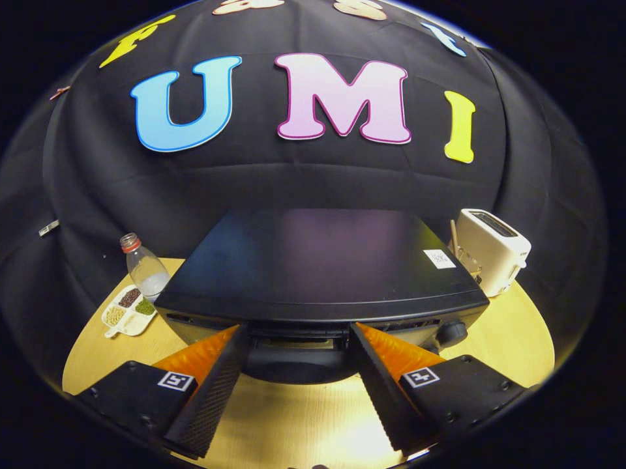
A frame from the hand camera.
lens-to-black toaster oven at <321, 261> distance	197 millimetres
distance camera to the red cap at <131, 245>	200 millimetres
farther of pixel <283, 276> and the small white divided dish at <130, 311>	The small white divided dish at <130, 311>
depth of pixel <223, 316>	130 millimetres
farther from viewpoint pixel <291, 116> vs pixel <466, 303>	Pixel <291, 116>
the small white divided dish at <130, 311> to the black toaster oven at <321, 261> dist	422 millimetres
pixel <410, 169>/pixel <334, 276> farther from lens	Pixel <410, 169>
